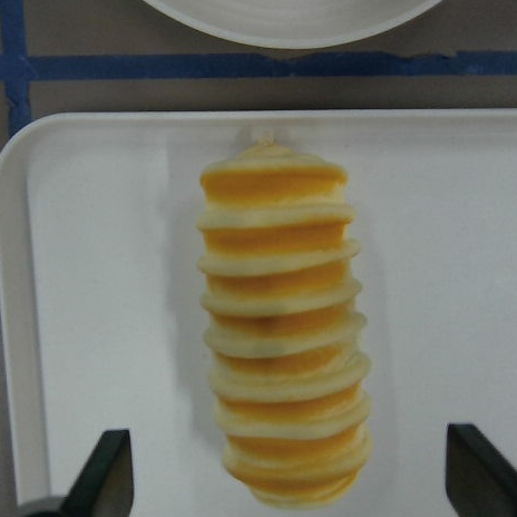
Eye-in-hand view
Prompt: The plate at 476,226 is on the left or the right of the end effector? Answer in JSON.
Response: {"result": "right"}

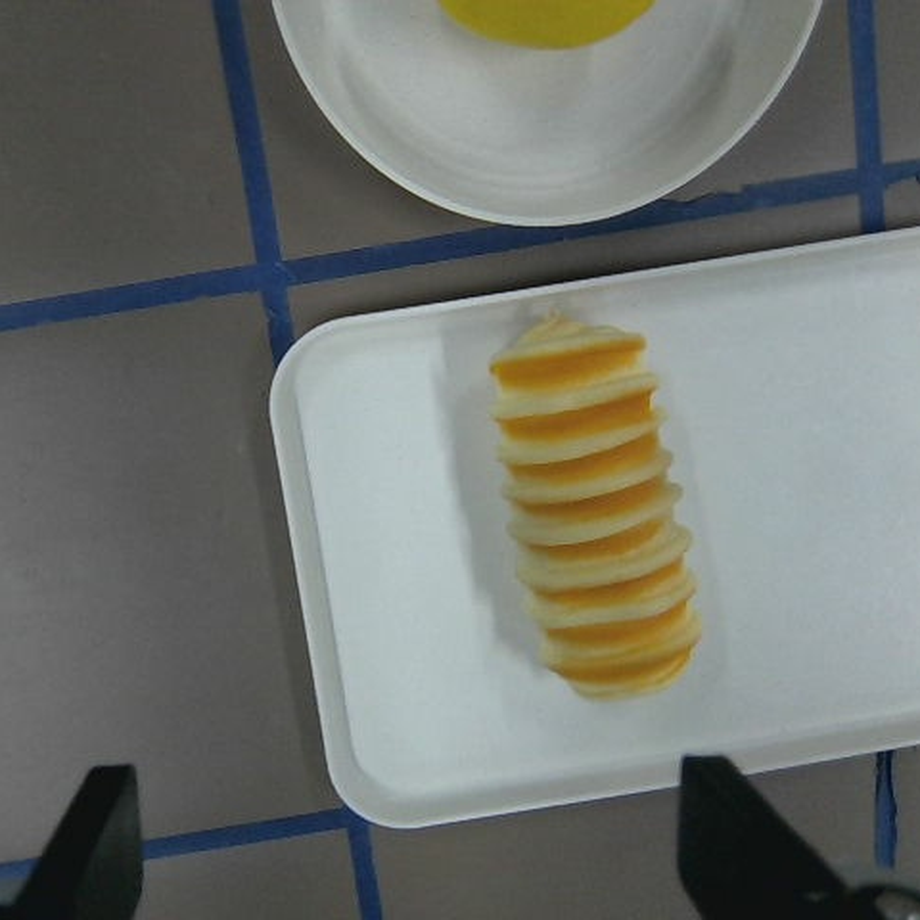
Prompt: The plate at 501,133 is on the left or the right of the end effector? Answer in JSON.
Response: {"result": "right"}

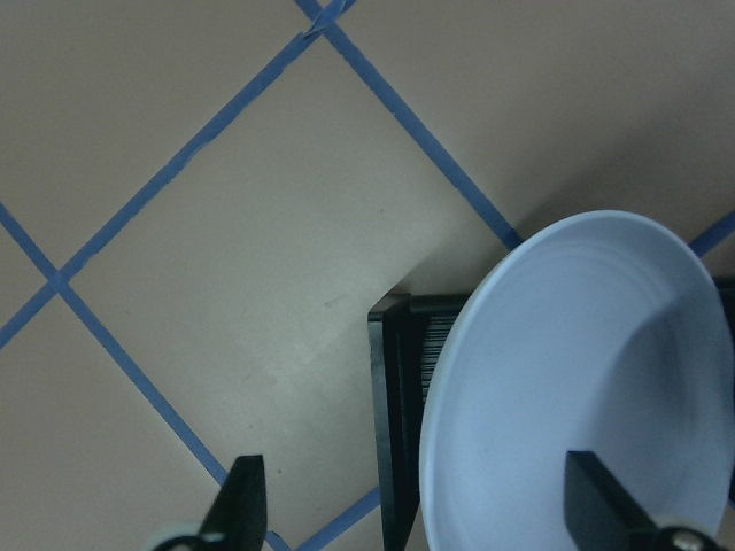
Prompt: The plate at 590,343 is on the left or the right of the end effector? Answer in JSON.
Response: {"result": "right"}

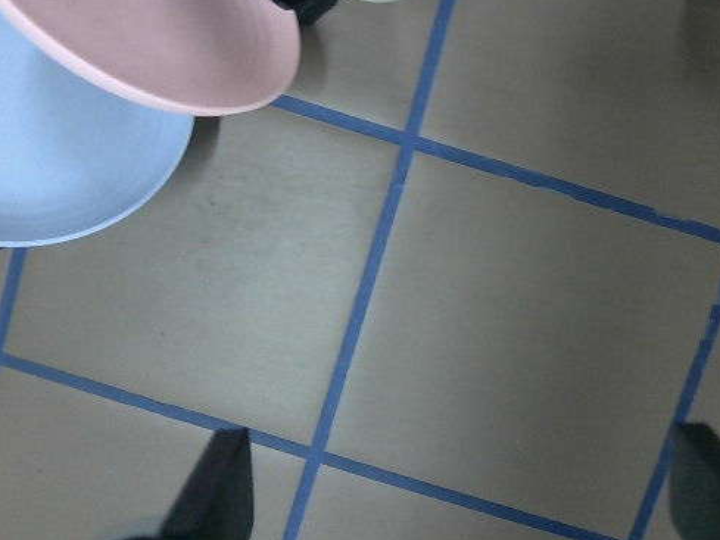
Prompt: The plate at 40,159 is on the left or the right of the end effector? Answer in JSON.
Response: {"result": "left"}

